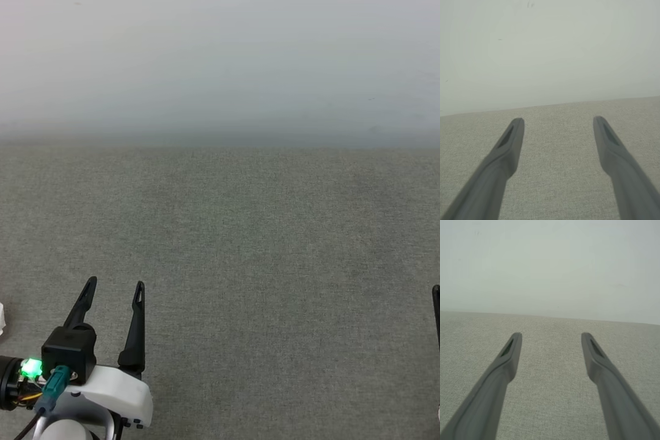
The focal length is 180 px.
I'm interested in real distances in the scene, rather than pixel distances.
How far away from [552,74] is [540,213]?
19.08 inches

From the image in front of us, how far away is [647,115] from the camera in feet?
1.215

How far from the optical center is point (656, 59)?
0.601 m

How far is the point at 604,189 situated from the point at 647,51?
0.556 metres

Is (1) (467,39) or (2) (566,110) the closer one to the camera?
(2) (566,110)

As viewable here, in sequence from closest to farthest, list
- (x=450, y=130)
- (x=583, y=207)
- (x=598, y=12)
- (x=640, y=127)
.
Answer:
1. (x=583, y=207)
2. (x=640, y=127)
3. (x=450, y=130)
4. (x=598, y=12)

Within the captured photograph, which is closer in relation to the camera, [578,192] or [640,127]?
[578,192]

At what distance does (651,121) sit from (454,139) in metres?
0.405

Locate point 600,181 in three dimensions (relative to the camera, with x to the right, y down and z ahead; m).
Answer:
(0.070, 0.099, 0.235)

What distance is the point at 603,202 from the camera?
0.686 feet

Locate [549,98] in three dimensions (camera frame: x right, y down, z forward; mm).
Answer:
(-4, -44, 664)

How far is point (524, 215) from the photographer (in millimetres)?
209

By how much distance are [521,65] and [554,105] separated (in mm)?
222

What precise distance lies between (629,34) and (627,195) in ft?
2.055

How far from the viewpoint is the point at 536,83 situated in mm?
637

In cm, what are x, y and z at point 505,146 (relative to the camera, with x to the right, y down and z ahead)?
(-2.1, 1.7, 8.4)

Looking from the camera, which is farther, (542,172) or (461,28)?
(461,28)

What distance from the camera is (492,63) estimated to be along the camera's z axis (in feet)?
1.979

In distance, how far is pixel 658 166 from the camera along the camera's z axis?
242mm

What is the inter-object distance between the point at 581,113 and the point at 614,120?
0.266 ft

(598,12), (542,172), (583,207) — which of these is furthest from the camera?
(598,12)

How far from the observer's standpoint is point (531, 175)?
0.258 m

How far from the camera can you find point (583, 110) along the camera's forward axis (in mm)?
427
